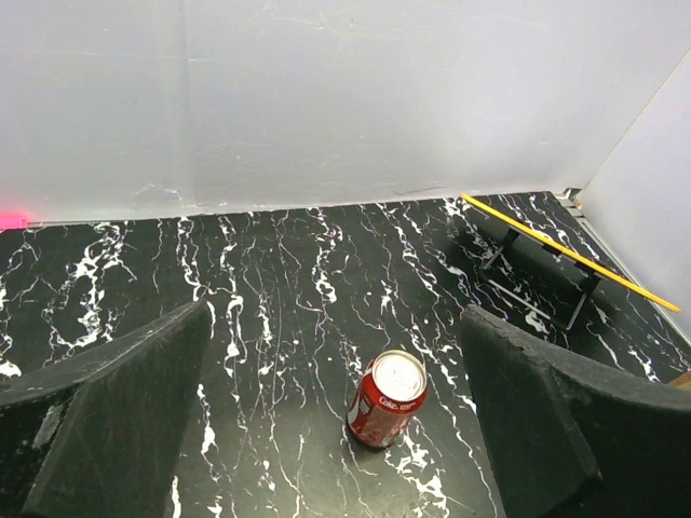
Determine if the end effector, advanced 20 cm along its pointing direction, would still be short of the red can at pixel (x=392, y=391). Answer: No
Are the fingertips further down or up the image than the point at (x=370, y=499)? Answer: Up
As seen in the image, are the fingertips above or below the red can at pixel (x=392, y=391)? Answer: Above
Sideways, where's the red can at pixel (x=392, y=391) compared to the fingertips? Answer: Right: 52 mm
